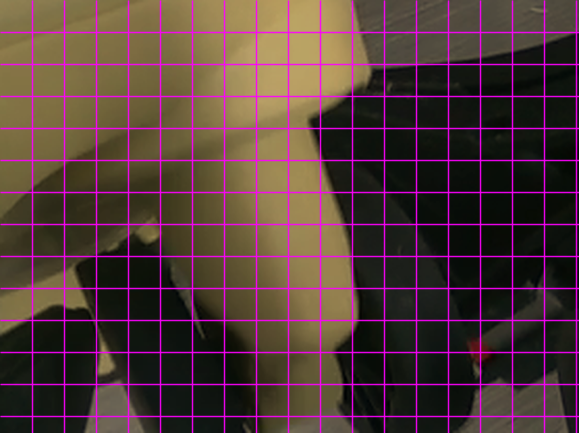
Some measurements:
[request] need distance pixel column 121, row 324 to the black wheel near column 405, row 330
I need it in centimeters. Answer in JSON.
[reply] {"estimate_cm": 4.3}
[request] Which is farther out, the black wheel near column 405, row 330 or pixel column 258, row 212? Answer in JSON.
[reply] {"estimate": "black wheel near column 405, row 330"}
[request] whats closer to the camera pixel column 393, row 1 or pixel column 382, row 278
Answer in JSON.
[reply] {"estimate": "pixel column 382, row 278"}
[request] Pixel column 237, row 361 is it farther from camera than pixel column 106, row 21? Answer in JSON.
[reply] {"estimate": true}
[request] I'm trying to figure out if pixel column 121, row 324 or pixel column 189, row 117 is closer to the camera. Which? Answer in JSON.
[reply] {"estimate": "pixel column 189, row 117"}
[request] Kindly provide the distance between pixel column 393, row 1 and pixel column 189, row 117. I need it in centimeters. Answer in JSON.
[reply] {"estimate_cm": 25.9}
